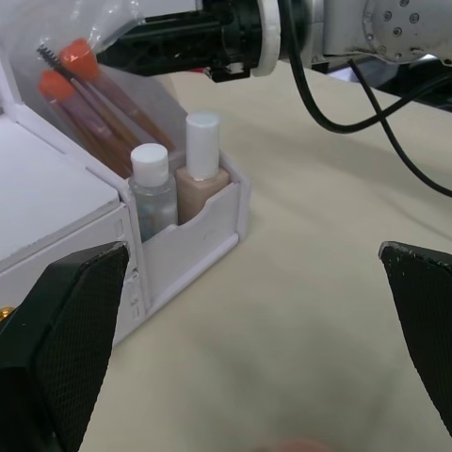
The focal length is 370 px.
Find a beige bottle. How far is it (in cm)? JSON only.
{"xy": [201, 179], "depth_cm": 27.8}
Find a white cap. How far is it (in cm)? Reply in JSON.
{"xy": [149, 157], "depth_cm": 23.1}
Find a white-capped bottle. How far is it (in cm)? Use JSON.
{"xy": [153, 184], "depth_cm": 23.7}
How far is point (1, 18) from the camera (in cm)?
22.3
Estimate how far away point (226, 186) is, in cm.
29.4
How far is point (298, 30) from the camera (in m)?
0.24
